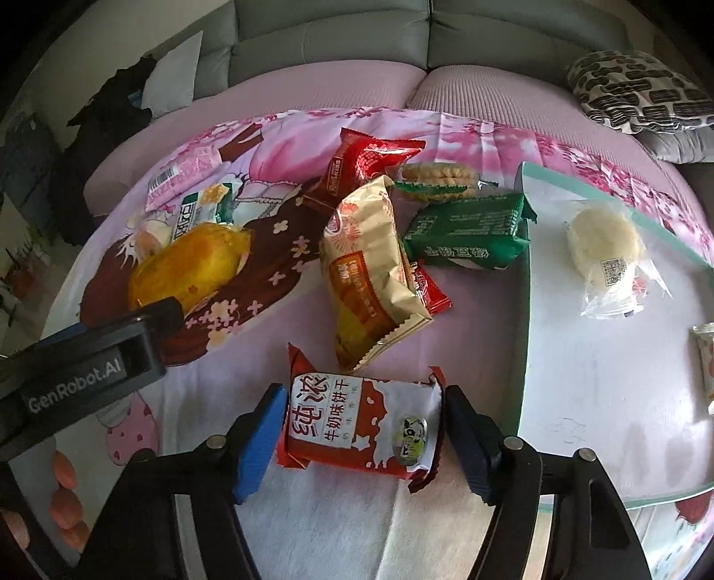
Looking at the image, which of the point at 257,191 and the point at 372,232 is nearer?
the point at 372,232

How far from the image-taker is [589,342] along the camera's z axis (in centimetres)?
12.1

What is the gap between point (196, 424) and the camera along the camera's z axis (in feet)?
0.422

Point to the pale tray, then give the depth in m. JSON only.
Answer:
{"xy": [526, 312], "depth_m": 0.114}

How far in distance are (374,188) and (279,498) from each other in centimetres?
16.6

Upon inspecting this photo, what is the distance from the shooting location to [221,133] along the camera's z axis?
32.0 cm

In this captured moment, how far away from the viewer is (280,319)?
0.155 metres

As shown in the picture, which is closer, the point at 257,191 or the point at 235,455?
the point at 235,455

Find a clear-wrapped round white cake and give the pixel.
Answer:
[602,254]

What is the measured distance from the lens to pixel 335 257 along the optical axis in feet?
0.394

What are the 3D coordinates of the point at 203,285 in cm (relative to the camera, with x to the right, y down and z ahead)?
(-9.5, -1.8, 14.4)

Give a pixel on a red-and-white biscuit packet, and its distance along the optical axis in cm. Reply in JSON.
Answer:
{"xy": [361, 424], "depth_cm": 10.1}

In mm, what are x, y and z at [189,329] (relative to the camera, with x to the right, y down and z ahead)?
(-116, 10, 159)

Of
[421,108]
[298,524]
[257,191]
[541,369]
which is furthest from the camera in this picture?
[421,108]

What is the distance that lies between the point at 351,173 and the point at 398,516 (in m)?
0.191

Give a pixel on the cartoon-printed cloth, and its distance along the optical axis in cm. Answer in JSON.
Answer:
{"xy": [276, 513], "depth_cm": 10.3}

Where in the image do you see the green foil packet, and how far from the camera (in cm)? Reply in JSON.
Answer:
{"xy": [468, 232], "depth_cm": 12.5}

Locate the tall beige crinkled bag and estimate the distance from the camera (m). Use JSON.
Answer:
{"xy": [370, 263], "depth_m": 0.111}

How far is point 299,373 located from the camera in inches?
4.68

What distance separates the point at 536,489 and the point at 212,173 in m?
0.342

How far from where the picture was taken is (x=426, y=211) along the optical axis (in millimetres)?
159

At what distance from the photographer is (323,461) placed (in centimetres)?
9.9

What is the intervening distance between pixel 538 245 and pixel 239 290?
0.206 metres
